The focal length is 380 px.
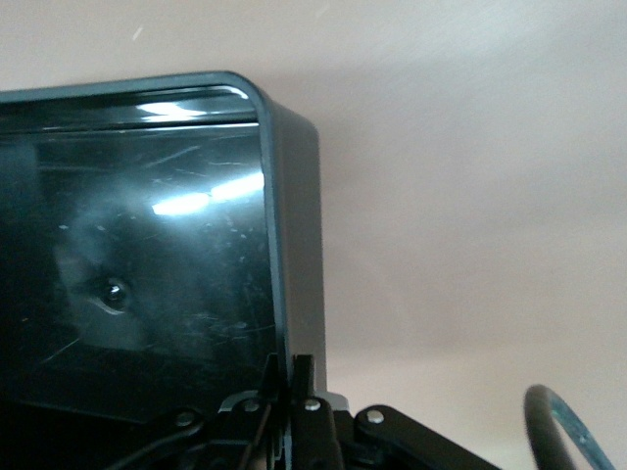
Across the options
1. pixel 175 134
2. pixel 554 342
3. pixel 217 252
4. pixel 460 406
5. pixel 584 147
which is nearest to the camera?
pixel 175 134

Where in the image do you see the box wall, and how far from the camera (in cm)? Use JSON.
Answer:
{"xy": [295, 246], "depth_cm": 13.3}

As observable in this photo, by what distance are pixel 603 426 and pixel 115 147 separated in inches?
19.60

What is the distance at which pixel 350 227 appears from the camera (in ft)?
1.055

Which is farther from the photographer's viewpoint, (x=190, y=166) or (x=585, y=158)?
(x=585, y=158)

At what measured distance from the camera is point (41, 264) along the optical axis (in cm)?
26.0

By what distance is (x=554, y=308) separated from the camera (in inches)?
13.21

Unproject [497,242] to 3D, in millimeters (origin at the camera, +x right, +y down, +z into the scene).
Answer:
(152, 5, 317)

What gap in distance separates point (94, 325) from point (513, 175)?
1.092ft

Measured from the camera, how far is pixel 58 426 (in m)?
0.272

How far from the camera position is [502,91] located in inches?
10.85

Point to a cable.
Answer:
[541,421]

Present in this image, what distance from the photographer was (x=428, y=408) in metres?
0.386

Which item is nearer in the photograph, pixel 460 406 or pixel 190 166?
pixel 190 166

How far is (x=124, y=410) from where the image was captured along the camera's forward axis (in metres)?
0.278

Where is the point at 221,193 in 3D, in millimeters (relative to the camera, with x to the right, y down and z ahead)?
(-53, -24, 215)

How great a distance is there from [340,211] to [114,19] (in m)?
0.223

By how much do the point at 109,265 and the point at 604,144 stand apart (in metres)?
0.367

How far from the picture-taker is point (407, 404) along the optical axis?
1.250ft
